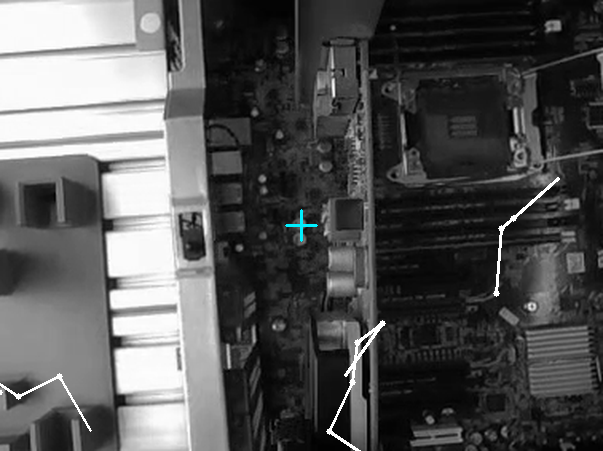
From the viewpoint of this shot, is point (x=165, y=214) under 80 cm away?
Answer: Yes.
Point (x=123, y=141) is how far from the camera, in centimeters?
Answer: The depth is 43.3 cm.
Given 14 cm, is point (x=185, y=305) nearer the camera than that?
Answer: No.
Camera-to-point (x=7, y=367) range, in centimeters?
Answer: Somewhere near 42.1 cm.
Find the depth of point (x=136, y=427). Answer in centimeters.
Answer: I'd estimate 42.2 cm.
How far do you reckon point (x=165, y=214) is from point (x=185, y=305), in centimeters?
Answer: Somewhere around 18.2 cm.
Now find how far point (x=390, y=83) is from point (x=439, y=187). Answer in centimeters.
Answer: Straight line: 7.5 cm.
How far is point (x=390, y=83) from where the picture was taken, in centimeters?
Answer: The depth is 41.3 cm.
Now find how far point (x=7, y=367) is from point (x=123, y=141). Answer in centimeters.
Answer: About 17.1 cm apart.
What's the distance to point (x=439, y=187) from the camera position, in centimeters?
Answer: Roughly 40.9 cm from the viewpoint.
